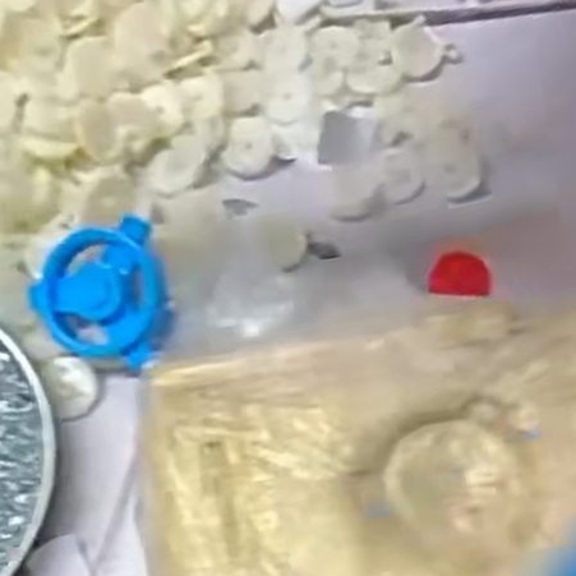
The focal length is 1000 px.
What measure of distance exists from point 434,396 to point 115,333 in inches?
4.68

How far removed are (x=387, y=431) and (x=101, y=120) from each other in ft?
0.58

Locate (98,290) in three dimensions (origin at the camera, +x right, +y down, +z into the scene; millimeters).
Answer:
(-71, 1, 376)

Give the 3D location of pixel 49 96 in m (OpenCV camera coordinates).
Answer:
(-0.097, -0.077, 0.408)

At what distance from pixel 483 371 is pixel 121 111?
0.18m

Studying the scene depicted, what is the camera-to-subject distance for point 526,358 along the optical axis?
1.149 ft

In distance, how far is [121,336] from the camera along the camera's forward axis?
0.37 meters

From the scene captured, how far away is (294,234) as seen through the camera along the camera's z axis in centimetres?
40.7

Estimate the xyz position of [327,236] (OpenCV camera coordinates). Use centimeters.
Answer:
(1.6, -2.0, 40.6)

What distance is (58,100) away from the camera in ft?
1.34

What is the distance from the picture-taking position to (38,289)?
0.39m

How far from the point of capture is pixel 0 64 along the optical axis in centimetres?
40.6

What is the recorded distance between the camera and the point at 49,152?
0.40m

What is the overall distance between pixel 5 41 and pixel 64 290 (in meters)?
0.11

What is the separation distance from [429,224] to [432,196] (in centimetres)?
1.1

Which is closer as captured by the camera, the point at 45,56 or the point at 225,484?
the point at 225,484

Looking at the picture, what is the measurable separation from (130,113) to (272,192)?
0.220ft

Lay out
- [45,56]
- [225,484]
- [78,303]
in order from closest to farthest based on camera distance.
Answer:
[225,484] → [78,303] → [45,56]

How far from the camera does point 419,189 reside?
41.4 centimetres

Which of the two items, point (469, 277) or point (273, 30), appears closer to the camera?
point (469, 277)

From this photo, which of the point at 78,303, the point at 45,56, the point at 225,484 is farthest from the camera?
the point at 45,56

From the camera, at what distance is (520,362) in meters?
0.35
